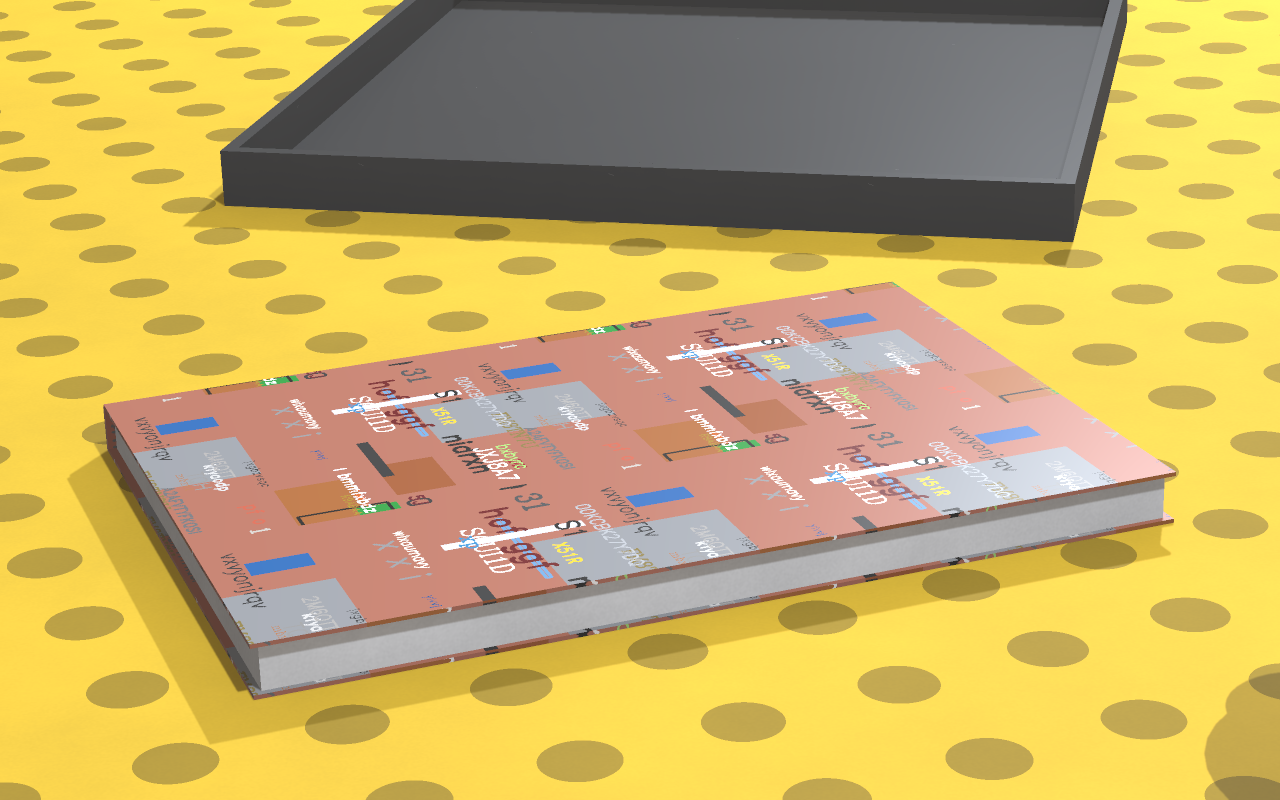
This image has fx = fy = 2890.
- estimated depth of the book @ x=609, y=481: 26.1 in
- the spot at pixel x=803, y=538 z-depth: 24.8 in
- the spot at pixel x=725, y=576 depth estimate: 24.6 in
